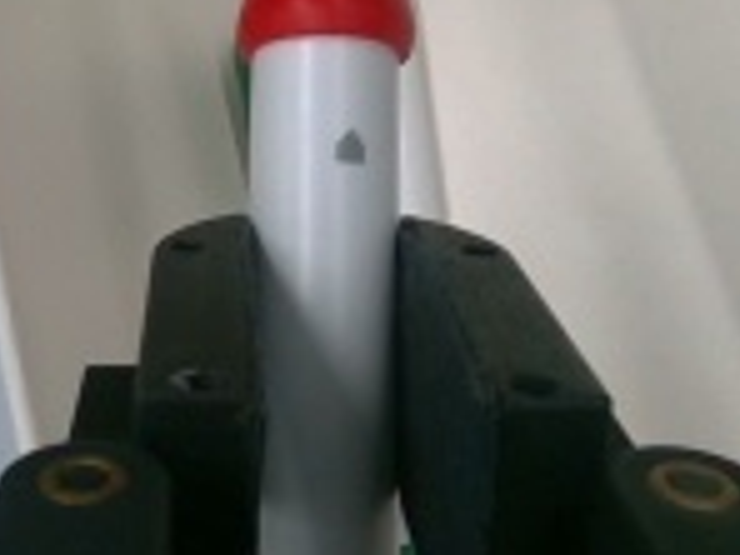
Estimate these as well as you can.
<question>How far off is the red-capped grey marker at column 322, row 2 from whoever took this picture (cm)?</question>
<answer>9.4 cm</answer>
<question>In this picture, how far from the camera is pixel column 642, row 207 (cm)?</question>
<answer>25.2 cm</answer>
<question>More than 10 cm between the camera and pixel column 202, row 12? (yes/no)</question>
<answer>Yes</answer>
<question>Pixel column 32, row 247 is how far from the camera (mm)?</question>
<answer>125 mm</answer>
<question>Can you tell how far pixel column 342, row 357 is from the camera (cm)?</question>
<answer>9.3 cm</answer>
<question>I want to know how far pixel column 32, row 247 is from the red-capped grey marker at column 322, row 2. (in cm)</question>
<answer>5.2 cm</answer>
